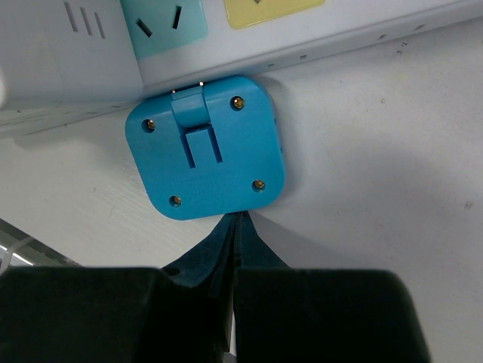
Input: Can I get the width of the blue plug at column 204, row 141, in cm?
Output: roughly 6.5 centimeters
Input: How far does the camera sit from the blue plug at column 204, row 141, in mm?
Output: About 126 millimeters.
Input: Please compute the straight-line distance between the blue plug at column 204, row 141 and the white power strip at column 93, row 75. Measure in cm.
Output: 4.8 centimeters or so.
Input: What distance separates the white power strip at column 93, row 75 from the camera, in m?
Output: The camera is 0.091 meters from the white power strip at column 93, row 75.
